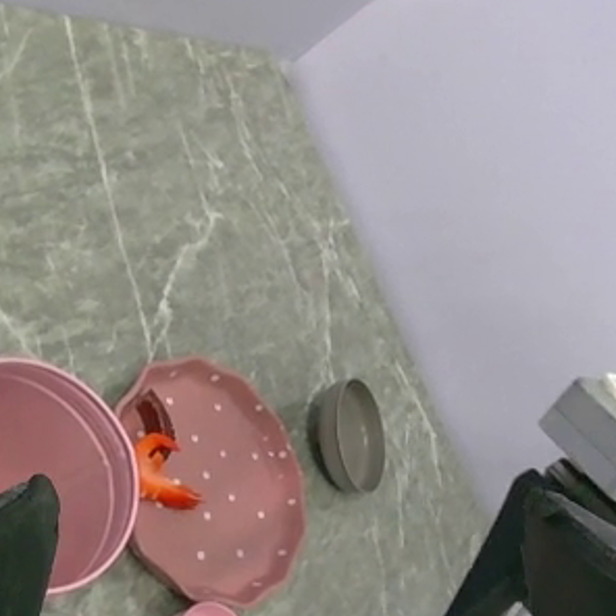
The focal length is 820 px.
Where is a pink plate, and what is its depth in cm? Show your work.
Position in the image: (227, 552)
Endpoints: (200, 359), (227, 605)
Size in pixels = sqrt((227 - 200)^2 + (605 - 359)^2) = 247 px
Actual size: about 19.3 cm
Distance from the camera = focal length * actual size / size in pixels = 820 * 19.3 / 247 = 64.1 cm
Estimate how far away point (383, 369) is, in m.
0.917
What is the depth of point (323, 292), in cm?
87.1
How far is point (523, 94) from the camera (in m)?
0.889
